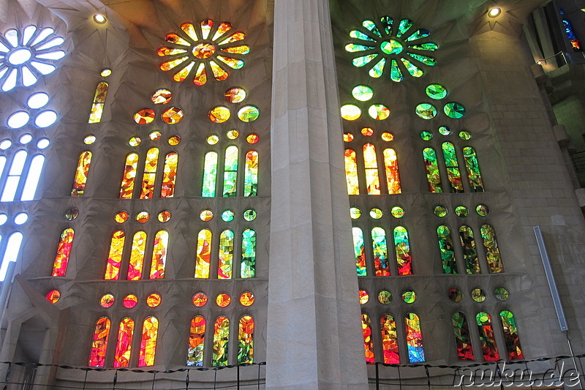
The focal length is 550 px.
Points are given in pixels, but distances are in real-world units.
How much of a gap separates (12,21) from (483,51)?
17619mm

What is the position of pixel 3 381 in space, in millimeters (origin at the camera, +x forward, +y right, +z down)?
(12852, -6731, 4340)

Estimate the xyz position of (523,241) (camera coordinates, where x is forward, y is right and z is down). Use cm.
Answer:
(1577, 661, 132)

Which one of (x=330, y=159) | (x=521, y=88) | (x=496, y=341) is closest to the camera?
(x=330, y=159)

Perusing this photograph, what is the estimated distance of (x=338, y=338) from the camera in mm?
6484

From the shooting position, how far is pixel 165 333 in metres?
15.3

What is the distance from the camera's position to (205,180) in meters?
18.4

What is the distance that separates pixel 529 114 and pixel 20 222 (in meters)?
16.3

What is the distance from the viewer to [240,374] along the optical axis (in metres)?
14.7

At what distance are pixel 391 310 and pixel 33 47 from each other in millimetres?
16029

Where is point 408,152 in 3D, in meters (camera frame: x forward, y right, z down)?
(18.28, 3.84, -1.40)

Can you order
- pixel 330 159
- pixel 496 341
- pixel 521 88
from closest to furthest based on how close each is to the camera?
1. pixel 330 159
2. pixel 496 341
3. pixel 521 88

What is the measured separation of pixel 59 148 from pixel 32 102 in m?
2.86

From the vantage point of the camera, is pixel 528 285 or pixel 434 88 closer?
pixel 528 285

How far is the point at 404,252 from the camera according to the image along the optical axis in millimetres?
16906

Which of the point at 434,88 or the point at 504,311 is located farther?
the point at 434,88

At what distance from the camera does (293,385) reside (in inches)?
245

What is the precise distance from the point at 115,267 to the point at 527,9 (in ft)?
53.7

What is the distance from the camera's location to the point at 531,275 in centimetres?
1521

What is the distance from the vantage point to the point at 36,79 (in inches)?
786

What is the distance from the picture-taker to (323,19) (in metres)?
9.88

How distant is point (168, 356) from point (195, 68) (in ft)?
34.9

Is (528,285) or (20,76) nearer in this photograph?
(528,285)
